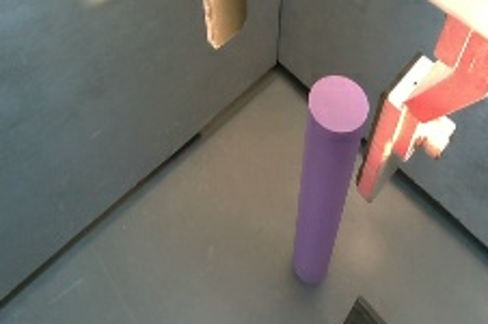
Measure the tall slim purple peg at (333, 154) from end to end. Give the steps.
True size ≈ 14.6 cm
Endpoints: (321, 281), (341, 76)
Size in pixels = √((341 - 321)² + (281 - 76)²) = 206 px
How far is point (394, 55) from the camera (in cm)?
33.7
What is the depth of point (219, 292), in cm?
28.8
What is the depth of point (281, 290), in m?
0.289
